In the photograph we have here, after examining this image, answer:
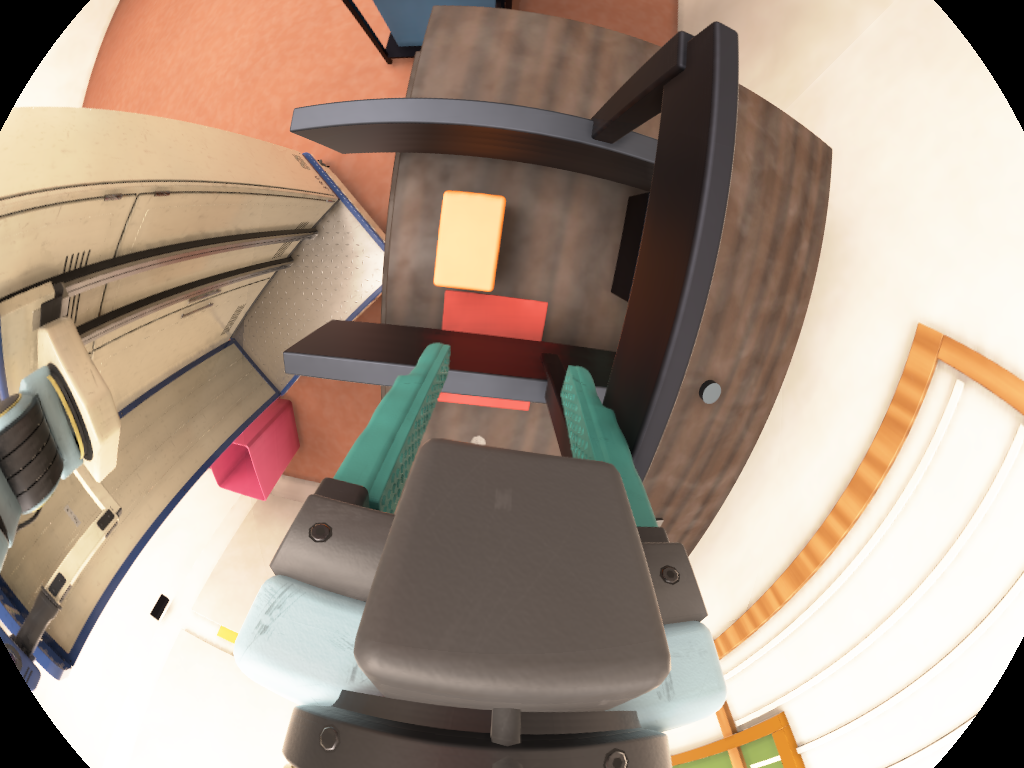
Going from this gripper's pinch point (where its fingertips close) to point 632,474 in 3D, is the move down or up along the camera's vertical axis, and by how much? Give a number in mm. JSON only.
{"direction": "down", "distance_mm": 35}

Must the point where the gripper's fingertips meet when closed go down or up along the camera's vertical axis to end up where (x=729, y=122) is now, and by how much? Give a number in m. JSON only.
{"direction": "up", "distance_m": 0.070}

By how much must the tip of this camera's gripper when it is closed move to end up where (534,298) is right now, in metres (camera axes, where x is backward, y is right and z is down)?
(-0.157, 0.024, -0.076)

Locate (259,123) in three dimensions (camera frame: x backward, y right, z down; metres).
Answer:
(-0.854, -1.046, -1.080)

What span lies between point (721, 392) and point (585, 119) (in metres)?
0.353

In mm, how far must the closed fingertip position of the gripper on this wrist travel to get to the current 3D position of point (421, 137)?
193

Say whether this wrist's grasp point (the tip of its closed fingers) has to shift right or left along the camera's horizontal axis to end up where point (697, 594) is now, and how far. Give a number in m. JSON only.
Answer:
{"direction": "right", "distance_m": 0.039}

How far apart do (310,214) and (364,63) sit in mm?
713

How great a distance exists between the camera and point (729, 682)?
1.470 feet

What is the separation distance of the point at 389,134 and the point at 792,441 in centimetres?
76.2

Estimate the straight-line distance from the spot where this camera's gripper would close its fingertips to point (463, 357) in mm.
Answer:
109

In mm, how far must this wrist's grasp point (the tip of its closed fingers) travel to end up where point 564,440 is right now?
54

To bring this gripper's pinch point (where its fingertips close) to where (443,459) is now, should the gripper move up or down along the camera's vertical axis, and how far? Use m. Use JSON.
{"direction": "down", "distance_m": 0.017}

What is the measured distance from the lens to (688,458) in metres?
0.423

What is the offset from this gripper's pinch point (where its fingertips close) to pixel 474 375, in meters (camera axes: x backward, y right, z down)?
(-0.080, -0.025, 0.001)

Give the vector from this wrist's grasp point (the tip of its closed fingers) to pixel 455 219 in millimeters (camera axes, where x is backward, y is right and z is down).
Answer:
(-77, -42, -122)

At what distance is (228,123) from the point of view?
0.816m

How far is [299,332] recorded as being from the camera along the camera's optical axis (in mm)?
1103

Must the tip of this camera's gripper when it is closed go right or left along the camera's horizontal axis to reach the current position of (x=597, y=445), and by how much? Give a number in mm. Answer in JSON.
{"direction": "right", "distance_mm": 31}

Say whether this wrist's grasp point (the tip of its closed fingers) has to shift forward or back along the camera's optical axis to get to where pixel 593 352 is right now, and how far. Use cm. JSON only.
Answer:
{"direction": "forward", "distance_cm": 16.6}
